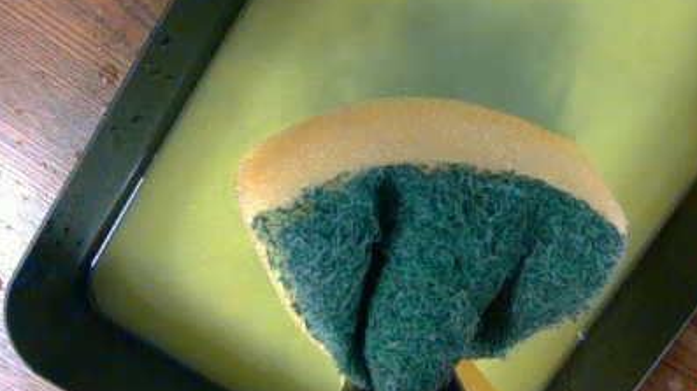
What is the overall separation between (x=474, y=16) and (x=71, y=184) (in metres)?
0.147

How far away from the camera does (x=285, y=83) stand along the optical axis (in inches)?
8.32

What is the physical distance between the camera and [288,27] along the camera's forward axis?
0.682ft

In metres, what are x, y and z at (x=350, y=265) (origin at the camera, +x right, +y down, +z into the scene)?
(0.000, 0.009, 0.073)

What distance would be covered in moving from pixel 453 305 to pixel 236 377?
0.578ft

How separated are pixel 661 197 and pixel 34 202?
0.238m

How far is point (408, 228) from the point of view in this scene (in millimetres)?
72

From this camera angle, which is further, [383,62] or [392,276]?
[383,62]

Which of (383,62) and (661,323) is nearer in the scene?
(661,323)

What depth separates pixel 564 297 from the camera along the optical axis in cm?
7.7

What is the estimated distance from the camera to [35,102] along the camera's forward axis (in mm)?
225

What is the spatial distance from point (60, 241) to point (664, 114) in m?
0.220

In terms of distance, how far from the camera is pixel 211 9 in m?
0.195

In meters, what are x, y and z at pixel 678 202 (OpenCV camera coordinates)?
(0.123, 0.003, 0.200)

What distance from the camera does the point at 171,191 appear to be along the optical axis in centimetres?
22.2

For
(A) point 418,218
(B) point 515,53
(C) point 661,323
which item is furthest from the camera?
(B) point 515,53

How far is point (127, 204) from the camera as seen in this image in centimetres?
22.4

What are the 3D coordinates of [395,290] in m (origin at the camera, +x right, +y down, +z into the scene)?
(0.006, 0.012, 0.074)

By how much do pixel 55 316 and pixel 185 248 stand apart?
1.95 inches

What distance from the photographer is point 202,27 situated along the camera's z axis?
0.197 meters

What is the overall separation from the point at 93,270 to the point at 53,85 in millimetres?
72

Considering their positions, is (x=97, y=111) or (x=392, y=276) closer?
(x=392, y=276)

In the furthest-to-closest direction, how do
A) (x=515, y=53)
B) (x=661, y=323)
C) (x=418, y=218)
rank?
(x=515, y=53) → (x=661, y=323) → (x=418, y=218)
